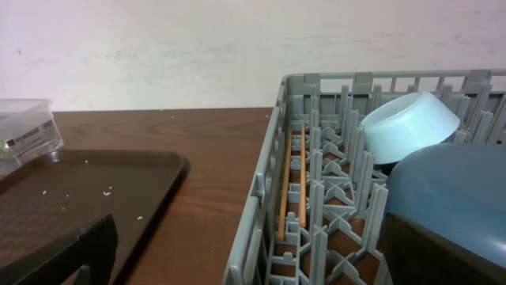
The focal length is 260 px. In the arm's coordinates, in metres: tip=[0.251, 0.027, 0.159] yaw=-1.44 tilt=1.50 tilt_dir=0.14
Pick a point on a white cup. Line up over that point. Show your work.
White cup: at (413, 122)
Where the gripper would land: below the picture
Gap right in the picture ≈ 0.179 m
Gap up in the picture ≈ 0.201 m
Picture right, in the arm's axes = (cos(yaw), sin(yaw)) = (cos(-1.44), sin(-1.44)) = (0.130, -0.991)
Picture up, in the arm's axes = (-sin(yaw), cos(yaw)) = (0.991, 0.130)
Move = gap right * picture right + gap up * picture up = 0.179 * (0.130, -0.991) + 0.201 * (0.991, 0.130) = (0.222, -0.151) m
New position = tip + move = (0.251, 0.027) + (0.222, -0.151) = (0.473, -0.124) m
Distance to move = sqrt(0.222^2 + (-0.151)^2) = 0.268 m
Lined up already (within 0.02 m)? 0.268 >= 0.02, so no
